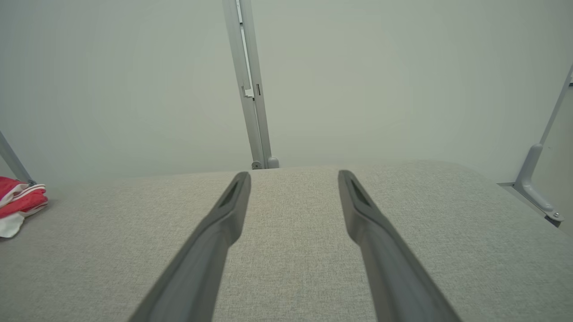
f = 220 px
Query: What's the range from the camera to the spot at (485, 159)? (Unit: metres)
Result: 0.767m.
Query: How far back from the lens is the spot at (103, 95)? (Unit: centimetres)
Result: 71.3cm.
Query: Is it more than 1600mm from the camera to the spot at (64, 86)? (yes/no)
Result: No.
